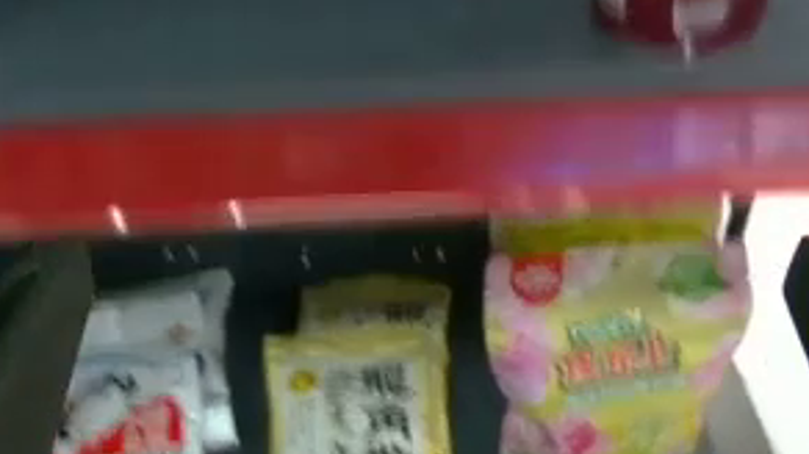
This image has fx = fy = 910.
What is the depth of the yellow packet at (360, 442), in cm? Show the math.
Physical size ~ 12.7 cm
Opposite edges: (273, 445), (436, 441)
Size in the image = sqrt((436 - 273)**2 + (445 - 441)**2) = 163 px
Depth = focal length * physical size / size in the image = 910 * 12.7 / 163 = 70.9 cm
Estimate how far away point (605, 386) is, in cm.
62.0
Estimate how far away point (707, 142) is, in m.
0.338
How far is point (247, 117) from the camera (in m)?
0.339
